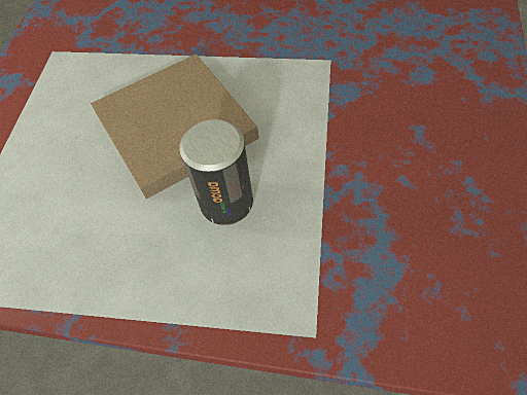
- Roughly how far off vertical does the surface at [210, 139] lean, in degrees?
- Approximately 90 degrees
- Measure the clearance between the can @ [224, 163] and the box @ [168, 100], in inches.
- Approximately 1.2 inches
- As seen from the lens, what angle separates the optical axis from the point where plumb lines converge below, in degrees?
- Approximately 32 degrees
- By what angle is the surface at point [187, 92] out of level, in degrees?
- Approximately 0 degrees
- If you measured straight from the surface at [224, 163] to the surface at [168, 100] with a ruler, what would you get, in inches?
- Approximately 8.9 inches
